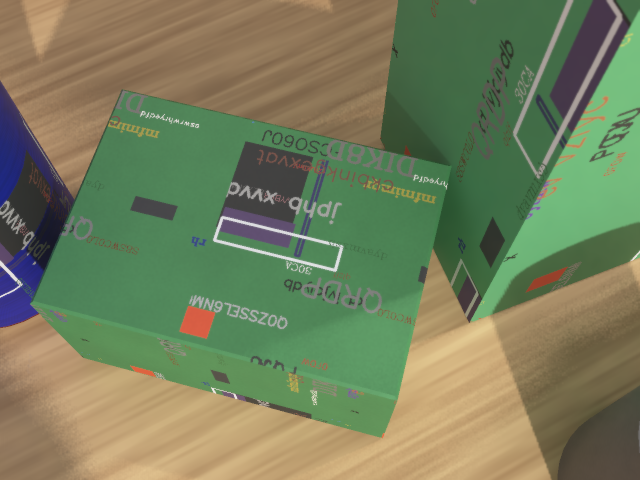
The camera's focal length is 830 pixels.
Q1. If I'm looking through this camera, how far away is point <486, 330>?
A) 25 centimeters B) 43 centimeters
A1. A) 25 centimeters

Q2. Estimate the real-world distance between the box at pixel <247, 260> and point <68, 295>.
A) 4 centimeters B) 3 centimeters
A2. A) 4 centimeters

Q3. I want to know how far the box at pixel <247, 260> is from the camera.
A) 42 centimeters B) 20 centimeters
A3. B) 20 centimeters

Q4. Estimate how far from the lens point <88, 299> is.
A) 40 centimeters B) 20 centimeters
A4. B) 20 centimeters

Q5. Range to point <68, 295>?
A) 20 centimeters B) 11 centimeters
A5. A) 20 centimeters

